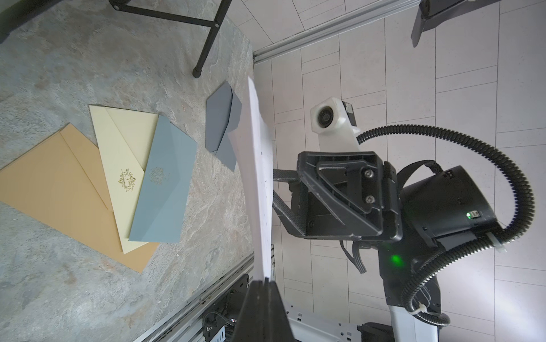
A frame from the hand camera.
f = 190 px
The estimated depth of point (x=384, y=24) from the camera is 0.58 metres.
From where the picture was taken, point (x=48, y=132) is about 0.24 metres away.
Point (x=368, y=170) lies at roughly 0.17 metres from the camera.
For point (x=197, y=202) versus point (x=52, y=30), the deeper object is point (x=197, y=202).
